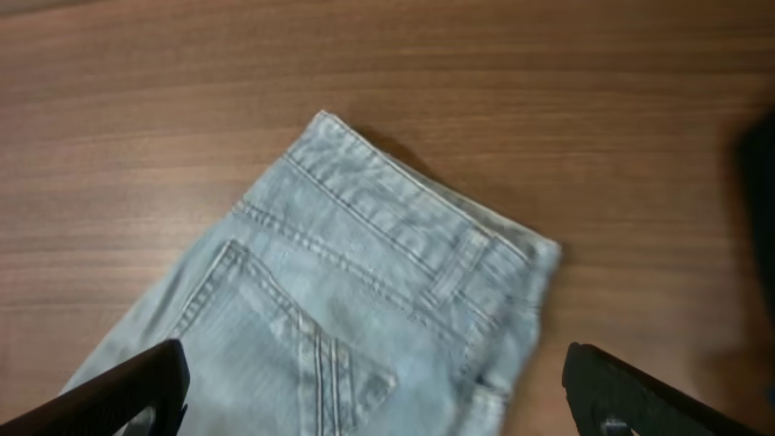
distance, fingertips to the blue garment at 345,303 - 133 millimeters
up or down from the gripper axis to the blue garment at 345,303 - down
